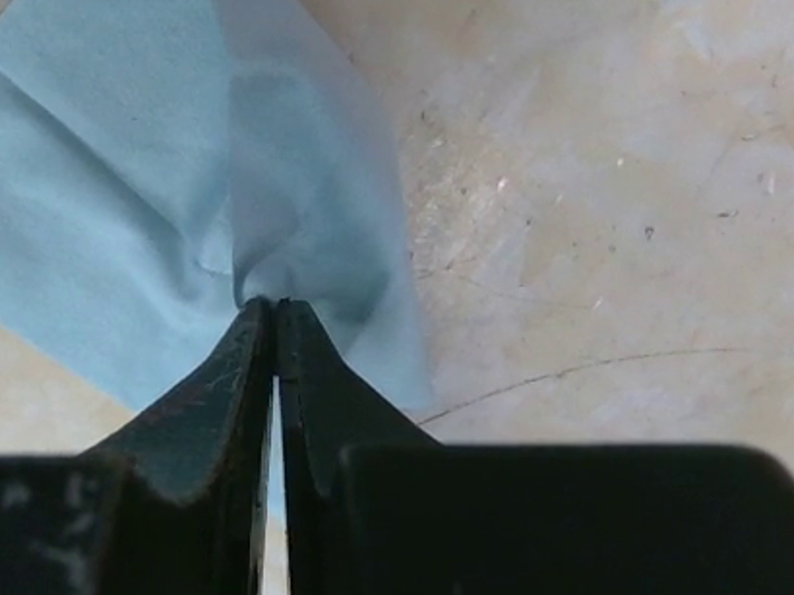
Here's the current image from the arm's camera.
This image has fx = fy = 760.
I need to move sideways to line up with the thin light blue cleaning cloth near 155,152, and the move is 2.6 cm to the left.
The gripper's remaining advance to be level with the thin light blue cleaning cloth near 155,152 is 3.2 cm.
